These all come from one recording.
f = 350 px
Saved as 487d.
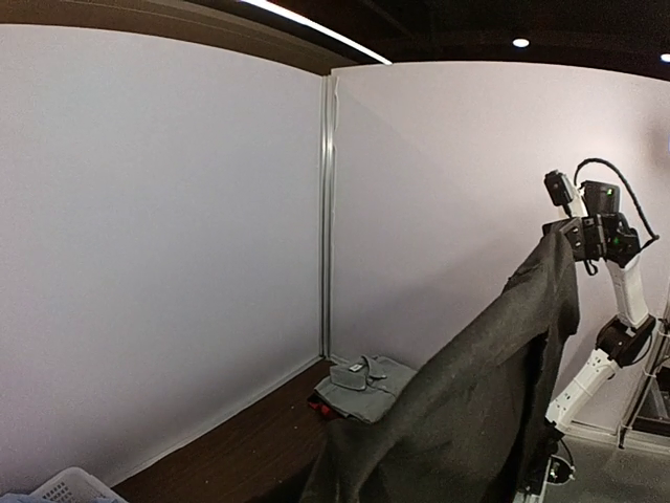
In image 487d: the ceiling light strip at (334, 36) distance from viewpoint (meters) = 3.191
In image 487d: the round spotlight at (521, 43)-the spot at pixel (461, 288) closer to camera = spot at pixel (461, 288)
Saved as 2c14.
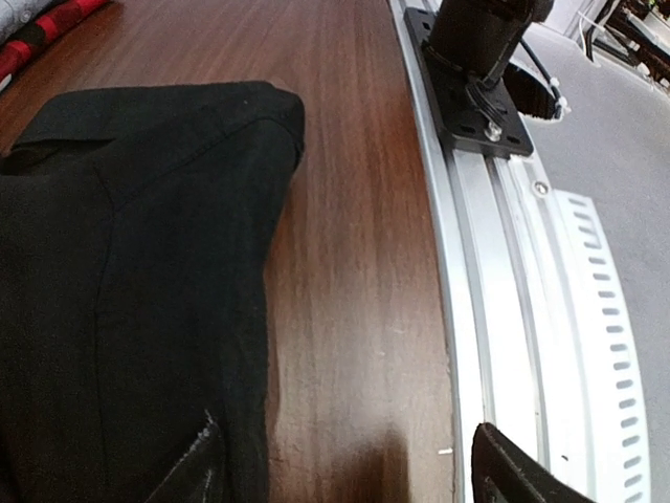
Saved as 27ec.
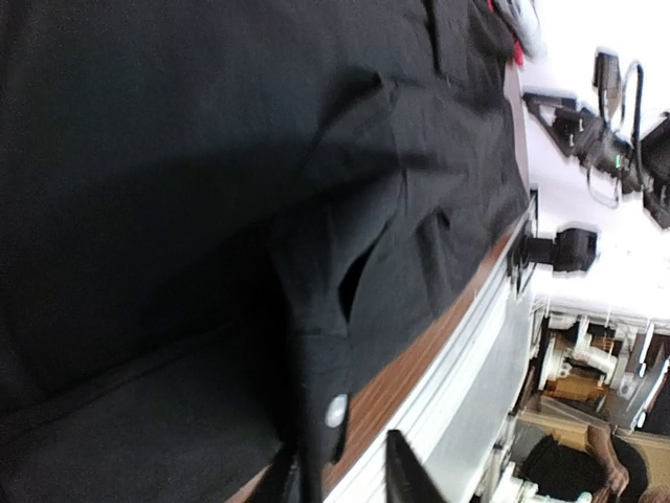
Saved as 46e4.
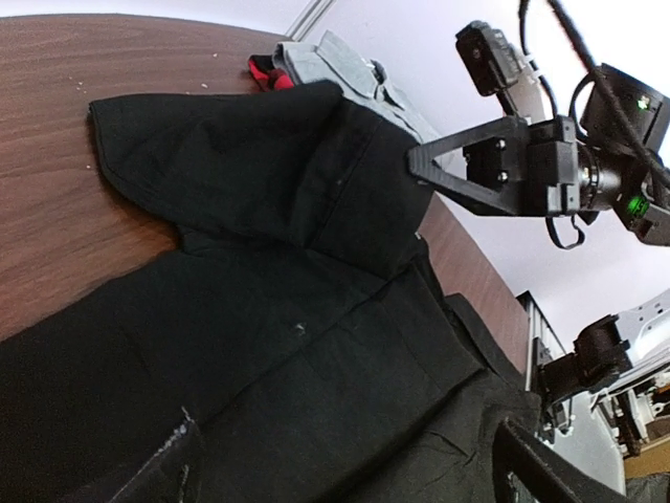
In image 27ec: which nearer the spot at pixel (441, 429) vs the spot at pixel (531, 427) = spot at pixel (441, 429)
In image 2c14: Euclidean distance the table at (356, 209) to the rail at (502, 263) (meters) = 0.080
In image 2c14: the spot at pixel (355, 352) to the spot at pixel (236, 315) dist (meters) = 0.050
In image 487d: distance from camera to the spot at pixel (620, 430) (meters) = 0.695
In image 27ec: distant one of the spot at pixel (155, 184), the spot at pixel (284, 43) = spot at pixel (284, 43)
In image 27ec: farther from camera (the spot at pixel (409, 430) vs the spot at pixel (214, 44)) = spot at pixel (409, 430)
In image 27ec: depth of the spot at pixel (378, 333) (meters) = 0.242
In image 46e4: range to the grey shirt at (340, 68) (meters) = 0.418
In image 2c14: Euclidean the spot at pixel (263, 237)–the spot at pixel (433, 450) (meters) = 0.111
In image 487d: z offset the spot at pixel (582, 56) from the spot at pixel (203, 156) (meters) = 1.738
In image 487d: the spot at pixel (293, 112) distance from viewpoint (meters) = 0.933
